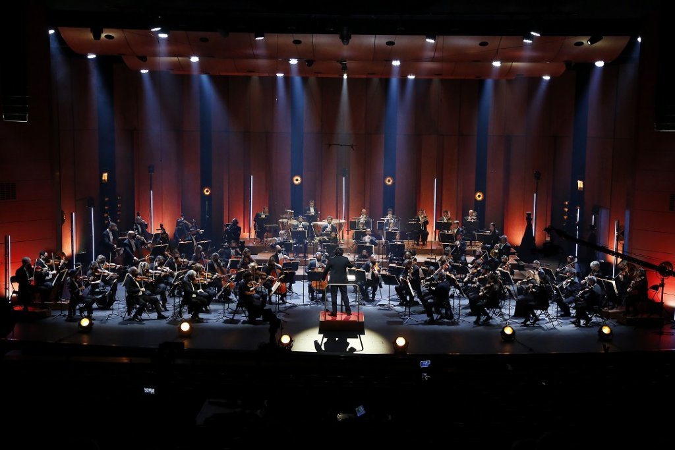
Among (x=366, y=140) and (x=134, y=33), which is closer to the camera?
(x=134, y=33)

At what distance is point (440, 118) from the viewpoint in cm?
2264

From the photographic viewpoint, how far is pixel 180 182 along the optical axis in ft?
74.0

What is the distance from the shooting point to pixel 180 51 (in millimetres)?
17156

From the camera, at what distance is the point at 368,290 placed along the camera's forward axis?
16.3 metres

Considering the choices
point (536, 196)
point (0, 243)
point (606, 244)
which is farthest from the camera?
point (536, 196)

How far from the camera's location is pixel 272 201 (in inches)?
913

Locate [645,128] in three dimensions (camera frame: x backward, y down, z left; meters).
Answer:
(-15.23, -2.23, -7.06)

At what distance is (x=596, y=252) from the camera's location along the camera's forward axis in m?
18.6

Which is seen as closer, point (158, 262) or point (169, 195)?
point (158, 262)

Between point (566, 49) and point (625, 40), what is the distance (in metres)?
1.34

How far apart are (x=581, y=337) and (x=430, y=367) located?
6.30m

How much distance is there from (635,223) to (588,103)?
542 centimetres

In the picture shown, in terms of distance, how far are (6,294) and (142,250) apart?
564cm

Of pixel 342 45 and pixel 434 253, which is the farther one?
pixel 434 253

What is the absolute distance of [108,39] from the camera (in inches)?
650

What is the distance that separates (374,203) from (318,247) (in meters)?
4.38

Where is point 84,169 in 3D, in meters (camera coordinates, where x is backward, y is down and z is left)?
(-19.11, -1.60, 7.30)

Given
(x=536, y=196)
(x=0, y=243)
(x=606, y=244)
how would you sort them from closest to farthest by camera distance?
(x=0, y=243)
(x=606, y=244)
(x=536, y=196)

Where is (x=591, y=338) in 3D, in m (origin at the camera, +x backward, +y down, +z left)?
(-12.99, 2.22, -4.98)

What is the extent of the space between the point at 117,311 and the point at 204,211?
8.51 metres

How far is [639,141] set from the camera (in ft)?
50.6

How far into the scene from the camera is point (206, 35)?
16.2m
